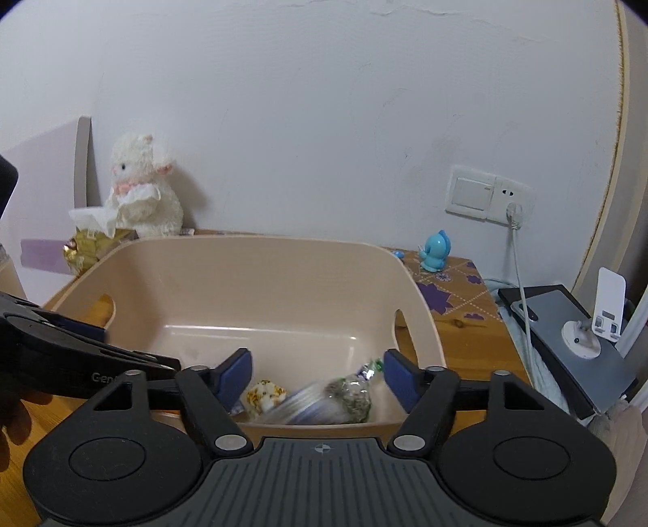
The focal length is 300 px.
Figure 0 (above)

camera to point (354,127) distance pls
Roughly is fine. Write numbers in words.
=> Forty-six centimetres
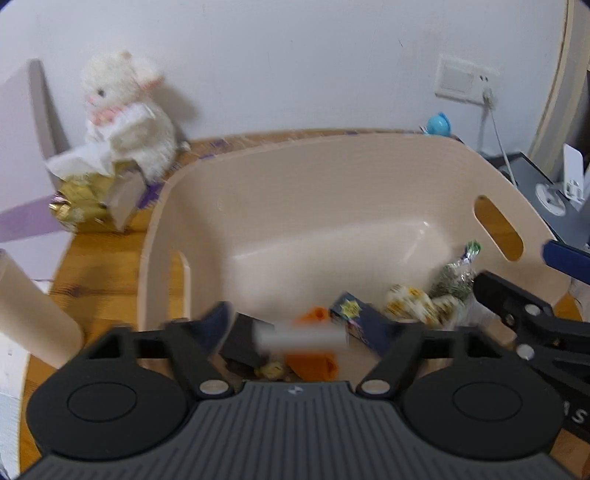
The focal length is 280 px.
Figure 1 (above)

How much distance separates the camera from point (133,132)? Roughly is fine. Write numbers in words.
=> Thirty-two centimetres
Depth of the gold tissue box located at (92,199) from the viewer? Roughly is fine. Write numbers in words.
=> Thirty centimetres
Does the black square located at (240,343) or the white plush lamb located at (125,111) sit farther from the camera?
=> The white plush lamb
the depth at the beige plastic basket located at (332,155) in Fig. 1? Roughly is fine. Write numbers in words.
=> Twenty-four centimetres
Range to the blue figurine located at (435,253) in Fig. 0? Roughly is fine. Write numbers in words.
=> Forty-eight centimetres
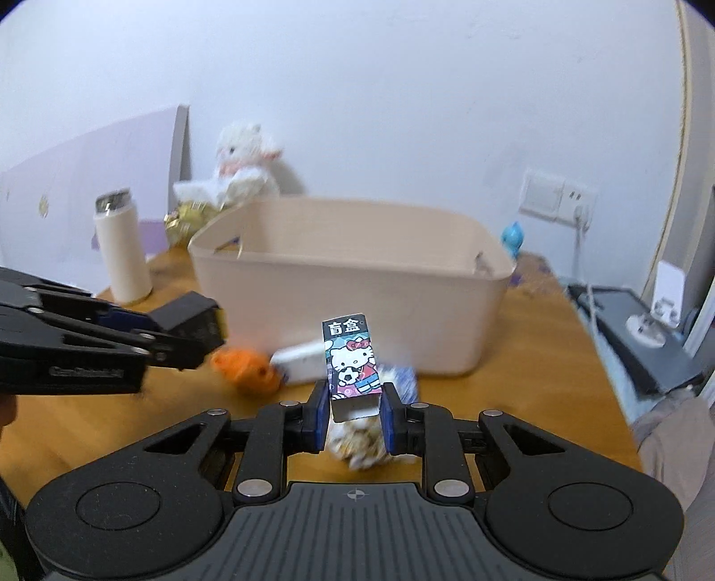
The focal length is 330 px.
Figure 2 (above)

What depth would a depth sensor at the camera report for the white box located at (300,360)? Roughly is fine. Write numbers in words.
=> Twenty-eight centimetres
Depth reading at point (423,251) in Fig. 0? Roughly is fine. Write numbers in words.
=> Fifty centimetres
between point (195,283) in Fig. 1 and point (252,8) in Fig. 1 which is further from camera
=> Point (252,8) in Fig. 1
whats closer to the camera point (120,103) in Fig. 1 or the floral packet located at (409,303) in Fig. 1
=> The floral packet located at (409,303) in Fig. 1
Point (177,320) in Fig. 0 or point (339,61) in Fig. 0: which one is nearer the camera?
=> Point (177,320) in Fig. 0
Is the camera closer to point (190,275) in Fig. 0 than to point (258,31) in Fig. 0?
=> Yes
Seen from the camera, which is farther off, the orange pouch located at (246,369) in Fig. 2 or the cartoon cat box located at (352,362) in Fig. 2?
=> The orange pouch
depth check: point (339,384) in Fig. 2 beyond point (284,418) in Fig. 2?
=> Yes
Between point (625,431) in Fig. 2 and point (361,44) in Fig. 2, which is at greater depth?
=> Point (361,44) in Fig. 2
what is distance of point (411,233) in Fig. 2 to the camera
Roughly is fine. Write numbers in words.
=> Forty-three centimetres
